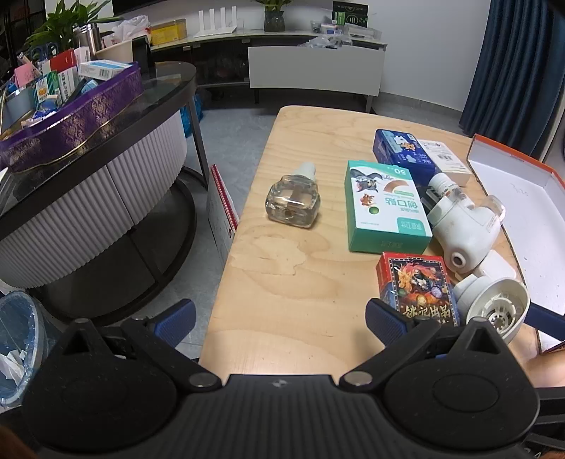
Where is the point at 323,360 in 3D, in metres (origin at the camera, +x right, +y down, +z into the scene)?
(0.029, 0.081, 0.166)

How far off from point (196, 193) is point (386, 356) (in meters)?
0.874

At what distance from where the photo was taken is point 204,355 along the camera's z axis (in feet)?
0.547

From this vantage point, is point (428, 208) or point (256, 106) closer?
point (428, 208)

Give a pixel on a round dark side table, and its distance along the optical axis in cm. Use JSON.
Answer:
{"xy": [106, 184], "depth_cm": 34.9}

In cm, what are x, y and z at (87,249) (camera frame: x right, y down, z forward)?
(-34.0, 1.3, 37.1)

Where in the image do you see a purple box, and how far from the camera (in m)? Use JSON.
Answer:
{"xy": [78, 120], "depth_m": 0.233}

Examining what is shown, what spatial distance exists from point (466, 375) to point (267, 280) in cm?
16.7

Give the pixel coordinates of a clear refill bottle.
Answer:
(293, 203)

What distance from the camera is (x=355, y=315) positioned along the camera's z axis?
0.613 feet

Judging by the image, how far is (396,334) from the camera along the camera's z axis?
0.105 metres

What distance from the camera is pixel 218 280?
0.651m

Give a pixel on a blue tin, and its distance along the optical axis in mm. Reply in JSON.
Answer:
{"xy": [403, 152], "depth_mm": 277}

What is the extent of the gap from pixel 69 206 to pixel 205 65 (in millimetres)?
1177

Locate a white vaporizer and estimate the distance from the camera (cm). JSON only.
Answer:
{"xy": [463, 226], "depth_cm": 18.5}

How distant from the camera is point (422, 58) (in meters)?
1.182

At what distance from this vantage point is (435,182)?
0.847ft

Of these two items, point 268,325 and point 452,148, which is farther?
point 452,148

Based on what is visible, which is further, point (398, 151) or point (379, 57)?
point (379, 57)

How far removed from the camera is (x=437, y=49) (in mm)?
1097

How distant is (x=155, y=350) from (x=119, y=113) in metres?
0.393

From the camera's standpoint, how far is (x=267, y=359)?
16.7 cm

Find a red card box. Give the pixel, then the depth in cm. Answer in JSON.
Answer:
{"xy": [417, 286], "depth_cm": 17.9}
